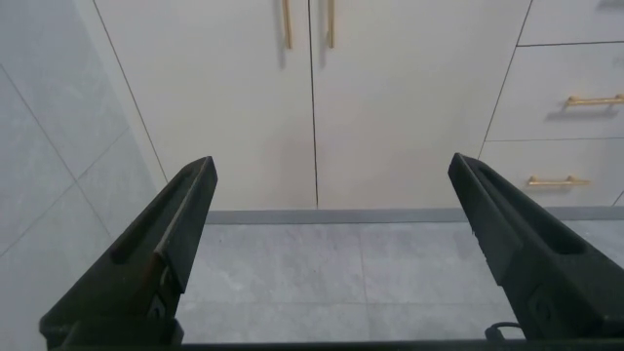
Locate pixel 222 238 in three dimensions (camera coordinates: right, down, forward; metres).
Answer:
(-0.273, 0.181, 0.979)

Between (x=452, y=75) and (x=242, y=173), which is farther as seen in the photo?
(x=242, y=173)

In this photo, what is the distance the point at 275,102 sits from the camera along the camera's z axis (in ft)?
2.327

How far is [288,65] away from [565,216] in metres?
0.955

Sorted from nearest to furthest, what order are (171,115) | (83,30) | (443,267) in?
(83,30)
(171,115)
(443,267)

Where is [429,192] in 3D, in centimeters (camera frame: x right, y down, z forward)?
(32.8, 3.6, 88.0)

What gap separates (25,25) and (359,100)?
1.977ft

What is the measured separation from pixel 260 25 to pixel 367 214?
0.631 m

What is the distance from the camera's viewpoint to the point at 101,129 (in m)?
0.663

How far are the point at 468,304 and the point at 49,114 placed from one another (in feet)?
3.247

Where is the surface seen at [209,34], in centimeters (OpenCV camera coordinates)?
(-19.9, -28.3, 61.5)

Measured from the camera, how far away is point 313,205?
2.988ft

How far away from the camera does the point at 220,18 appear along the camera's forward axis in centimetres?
59.5

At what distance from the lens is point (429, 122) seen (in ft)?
2.427

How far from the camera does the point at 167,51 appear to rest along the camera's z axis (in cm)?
63.6

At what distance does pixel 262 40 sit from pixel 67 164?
0.431 metres

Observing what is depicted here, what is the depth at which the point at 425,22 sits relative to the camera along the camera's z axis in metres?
0.603

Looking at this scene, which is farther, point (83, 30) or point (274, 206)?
point (274, 206)

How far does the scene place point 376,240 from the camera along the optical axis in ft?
3.155

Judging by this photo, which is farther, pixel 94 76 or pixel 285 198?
pixel 285 198

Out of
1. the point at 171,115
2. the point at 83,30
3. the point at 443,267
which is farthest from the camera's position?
the point at 443,267

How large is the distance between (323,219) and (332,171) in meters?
0.237

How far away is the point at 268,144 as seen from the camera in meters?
0.780
